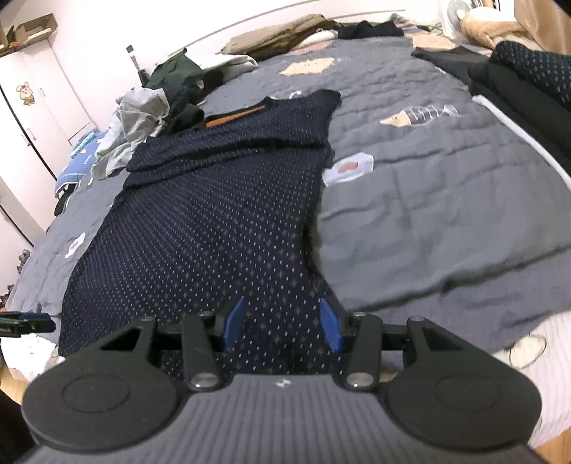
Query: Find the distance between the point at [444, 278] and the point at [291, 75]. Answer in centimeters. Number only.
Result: 81.6
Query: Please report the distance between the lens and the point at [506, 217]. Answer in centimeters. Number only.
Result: 17.9
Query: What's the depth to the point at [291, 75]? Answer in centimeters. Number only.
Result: 75.7
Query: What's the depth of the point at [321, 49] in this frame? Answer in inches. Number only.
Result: 39.3
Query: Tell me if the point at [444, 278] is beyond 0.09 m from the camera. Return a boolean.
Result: true
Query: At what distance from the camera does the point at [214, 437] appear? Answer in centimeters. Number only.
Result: 3.9
